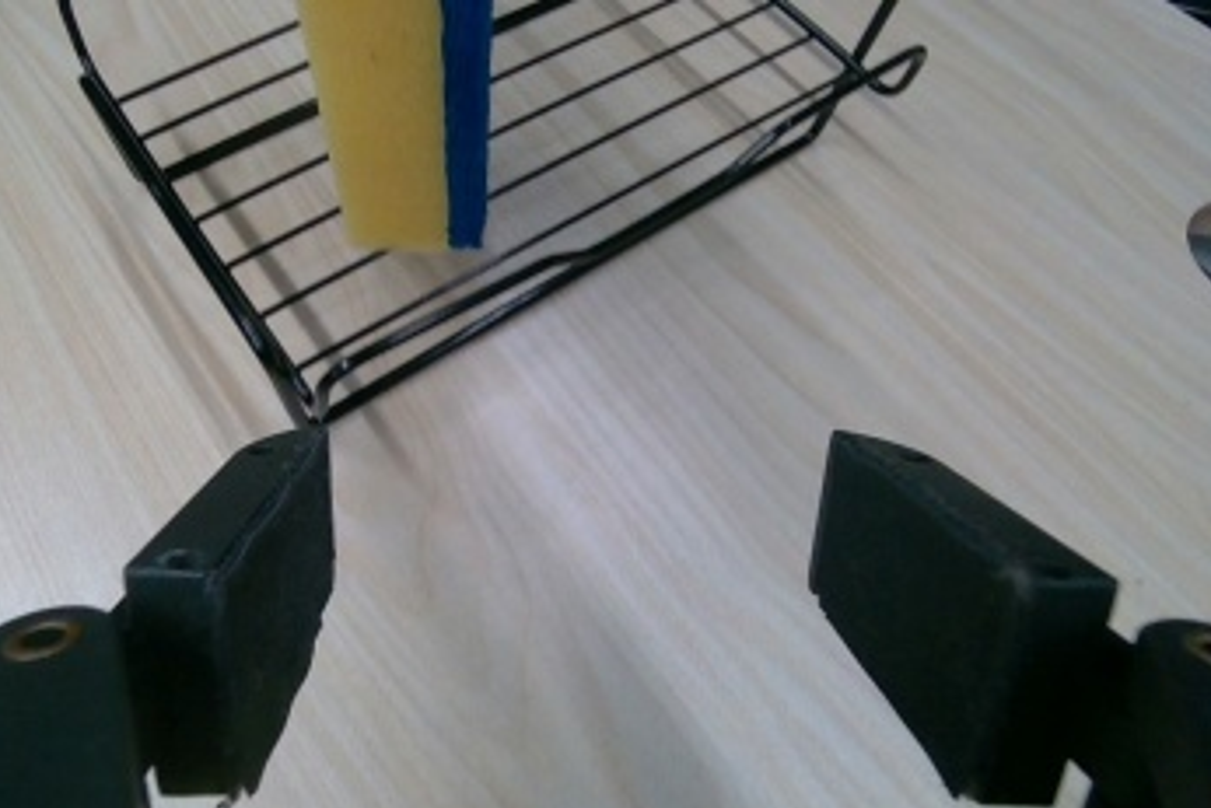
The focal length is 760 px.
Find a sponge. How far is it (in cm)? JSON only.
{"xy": [400, 50], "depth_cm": 14.2}
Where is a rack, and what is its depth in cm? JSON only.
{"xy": [705, 85], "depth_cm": 27.4}
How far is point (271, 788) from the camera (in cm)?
17.1
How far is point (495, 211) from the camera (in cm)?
24.5
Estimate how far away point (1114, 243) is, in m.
0.251
